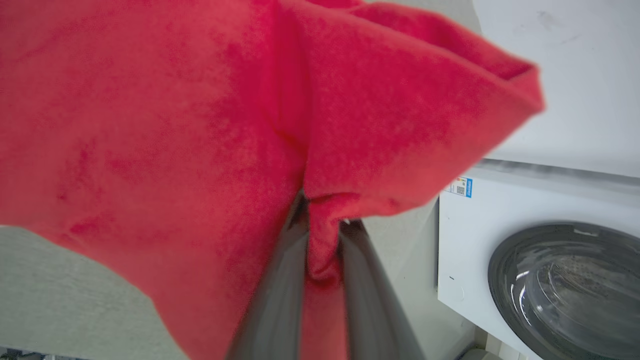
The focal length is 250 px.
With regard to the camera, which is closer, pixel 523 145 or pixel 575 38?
pixel 575 38

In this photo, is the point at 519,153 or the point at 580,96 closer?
the point at 580,96

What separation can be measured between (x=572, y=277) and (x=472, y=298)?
0.296 metres

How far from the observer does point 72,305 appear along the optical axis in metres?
0.133

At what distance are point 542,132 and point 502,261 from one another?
16.51 inches

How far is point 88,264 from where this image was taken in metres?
0.132

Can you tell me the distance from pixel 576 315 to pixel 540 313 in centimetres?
9.2

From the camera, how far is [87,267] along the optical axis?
5.19 inches

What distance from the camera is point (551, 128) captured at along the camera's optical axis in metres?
0.621

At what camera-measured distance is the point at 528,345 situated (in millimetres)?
753

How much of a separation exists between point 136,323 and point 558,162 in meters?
1.018

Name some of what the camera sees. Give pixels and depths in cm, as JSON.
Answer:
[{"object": "white washing machine", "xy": [500, 224], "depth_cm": 77.0}]

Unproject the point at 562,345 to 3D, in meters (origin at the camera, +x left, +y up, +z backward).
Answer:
(-0.734, -0.507, -0.685)

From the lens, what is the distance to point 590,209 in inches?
22.78

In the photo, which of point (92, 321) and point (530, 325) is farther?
point (530, 325)

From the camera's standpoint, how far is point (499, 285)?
0.807 meters

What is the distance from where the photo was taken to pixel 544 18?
0.417 metres

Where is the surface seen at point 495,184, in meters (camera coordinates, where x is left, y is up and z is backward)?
(-0.559, -0.023, -0.764)
